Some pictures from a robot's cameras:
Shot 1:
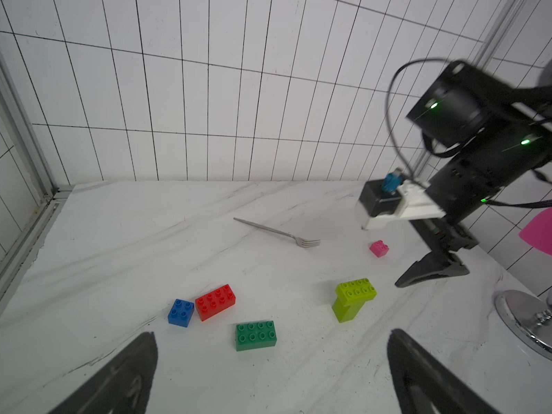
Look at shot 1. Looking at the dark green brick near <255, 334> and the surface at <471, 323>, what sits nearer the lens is the dark green brick near <255, 334>.
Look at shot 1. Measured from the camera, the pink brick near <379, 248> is 58.0 centimetres away.
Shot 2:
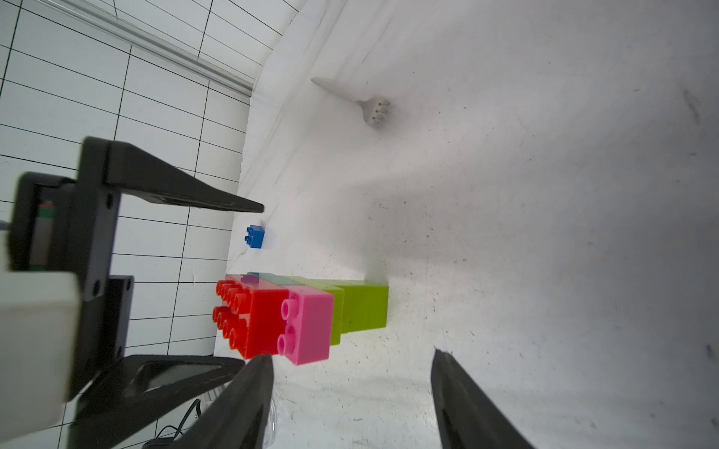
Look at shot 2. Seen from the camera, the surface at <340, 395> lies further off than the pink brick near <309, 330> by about 10.8 centimetres.
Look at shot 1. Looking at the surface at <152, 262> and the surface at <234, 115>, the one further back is the surface at <234, 115>.
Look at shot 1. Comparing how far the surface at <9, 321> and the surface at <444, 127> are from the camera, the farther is the surface at <9, 321>.
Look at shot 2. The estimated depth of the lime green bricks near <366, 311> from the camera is 19.1 centimetres.
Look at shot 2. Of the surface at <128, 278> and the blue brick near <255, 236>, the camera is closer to the surface at <128, 278>.
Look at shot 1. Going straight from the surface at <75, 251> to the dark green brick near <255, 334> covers 35.6 centimetres.
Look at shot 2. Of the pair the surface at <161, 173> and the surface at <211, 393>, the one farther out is the surface at <211, 393>.
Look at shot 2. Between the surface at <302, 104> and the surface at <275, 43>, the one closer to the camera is the surface at <302, 104>.
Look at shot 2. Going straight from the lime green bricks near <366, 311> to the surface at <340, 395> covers 10.1 centimetres.
